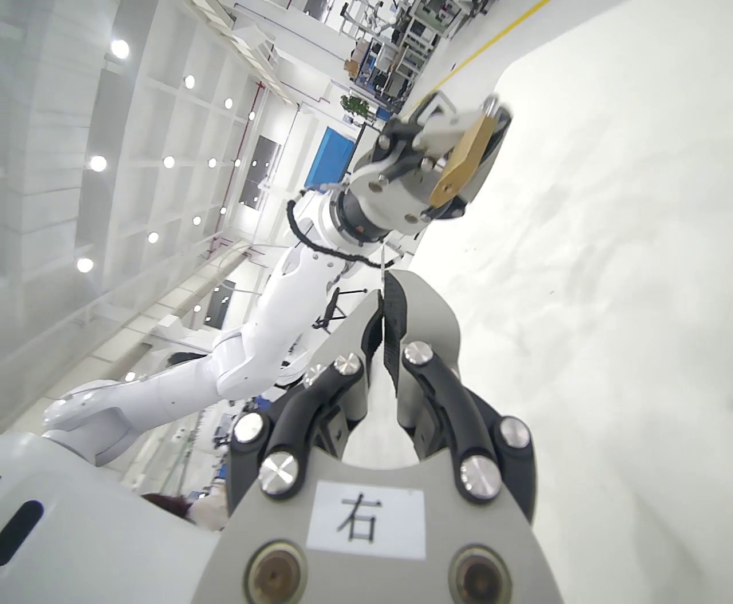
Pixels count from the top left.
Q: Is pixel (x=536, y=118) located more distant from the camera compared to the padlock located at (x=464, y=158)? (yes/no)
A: yes
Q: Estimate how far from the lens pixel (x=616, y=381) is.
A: Its depth is about 18.4 cm.
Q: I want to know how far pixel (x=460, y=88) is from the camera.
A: Roughly 302.0 cm from the viewpoint.
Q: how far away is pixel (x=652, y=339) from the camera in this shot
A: Somewhere near 17.2 cm.
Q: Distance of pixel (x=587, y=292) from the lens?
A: Estimated at 22.8 cm.
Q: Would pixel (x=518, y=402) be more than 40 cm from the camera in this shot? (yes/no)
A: no
